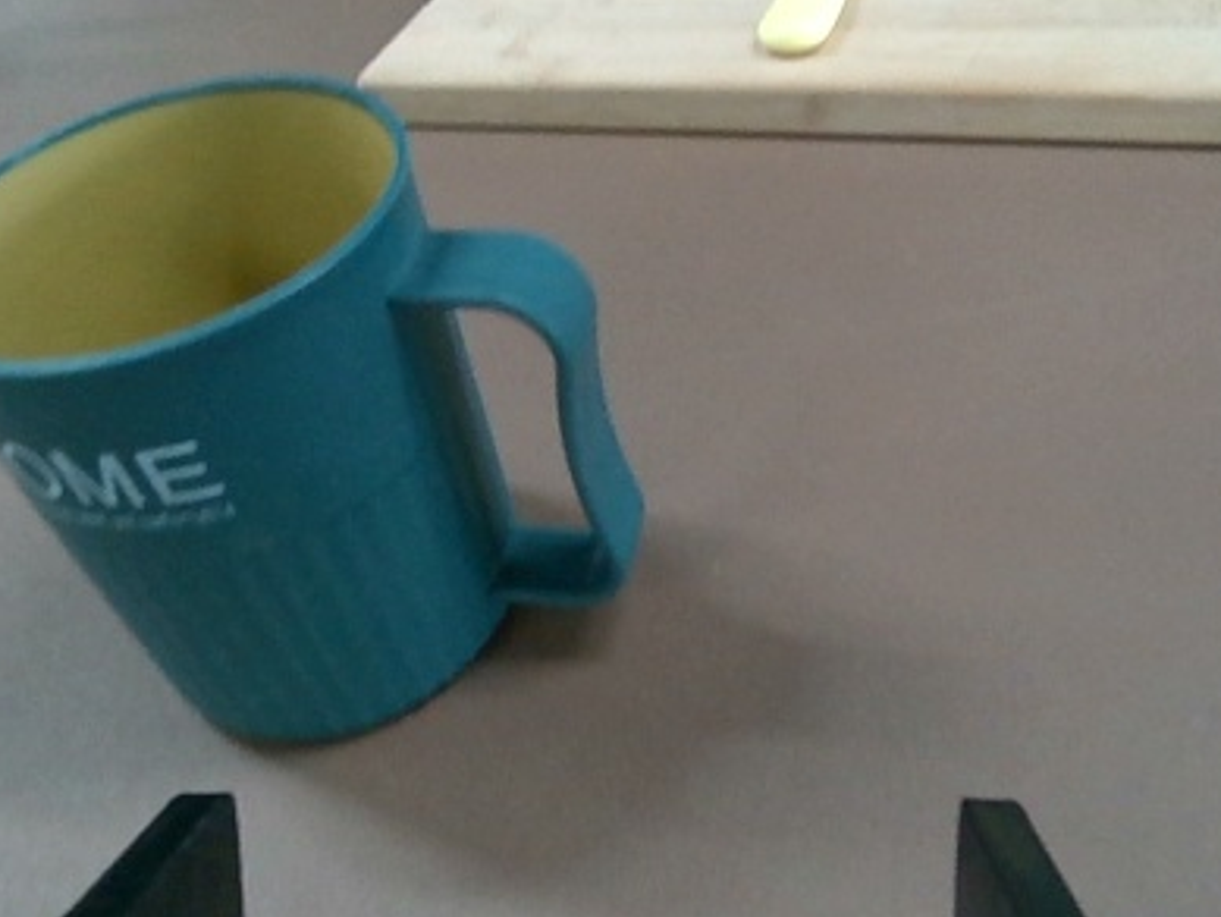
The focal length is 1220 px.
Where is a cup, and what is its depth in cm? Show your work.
Position in the image: (180, 268)
Opposite edges: (95, 117), (494, 626)
Apparent size = √((494 − 95)² + (626 − 117)²) = 647 px
Real size ≈ 11.9 cm
Depth = focal length × real size / apparent size = 1220 × 11.9 / 647 = 22.4 cm
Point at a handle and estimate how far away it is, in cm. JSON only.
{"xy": [522, 277], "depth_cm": 18.6}
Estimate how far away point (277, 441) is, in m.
0.180
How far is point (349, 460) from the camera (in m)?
0.190
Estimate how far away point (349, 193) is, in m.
0.224
